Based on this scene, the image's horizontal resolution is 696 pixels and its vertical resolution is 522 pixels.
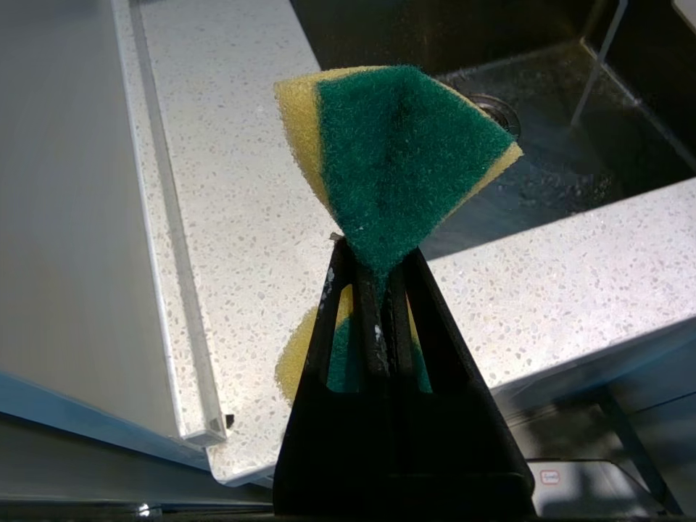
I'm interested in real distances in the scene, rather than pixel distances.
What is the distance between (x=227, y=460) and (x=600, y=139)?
678 mm

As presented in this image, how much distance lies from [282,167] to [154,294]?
0.16 m

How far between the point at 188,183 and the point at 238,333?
5.65 inches

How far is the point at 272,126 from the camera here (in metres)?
0.42

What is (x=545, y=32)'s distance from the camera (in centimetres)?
75.5

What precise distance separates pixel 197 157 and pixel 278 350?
0.629 feet

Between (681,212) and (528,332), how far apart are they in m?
0.15

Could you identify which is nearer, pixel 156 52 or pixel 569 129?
pixel 156 52

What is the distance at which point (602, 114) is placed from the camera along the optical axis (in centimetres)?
72.6

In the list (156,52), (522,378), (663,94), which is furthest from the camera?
(663,94)

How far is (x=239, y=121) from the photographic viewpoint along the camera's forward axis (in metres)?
0.43

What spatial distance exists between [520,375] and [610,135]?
21.65 inches

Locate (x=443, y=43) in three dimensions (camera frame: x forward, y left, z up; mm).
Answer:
(719, -143, 327)

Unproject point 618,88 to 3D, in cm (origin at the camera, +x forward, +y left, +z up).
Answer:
(74.8, -42.1, 26.8)

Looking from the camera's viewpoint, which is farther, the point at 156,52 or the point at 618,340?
the point at 156,52

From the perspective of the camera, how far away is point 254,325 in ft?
1.08

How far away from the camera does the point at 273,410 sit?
303mm

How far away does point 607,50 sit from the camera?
0.77 metres

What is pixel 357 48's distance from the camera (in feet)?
2.24

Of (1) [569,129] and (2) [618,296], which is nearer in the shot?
(2) [618,296]

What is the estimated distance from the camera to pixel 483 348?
1.029 feet

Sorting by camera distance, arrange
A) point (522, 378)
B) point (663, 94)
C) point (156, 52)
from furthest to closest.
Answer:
point (663, 94) → point (156, 52) → point (522, 378)

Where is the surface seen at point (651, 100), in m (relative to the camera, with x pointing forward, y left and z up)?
(0.714, -0.451, 0.239)
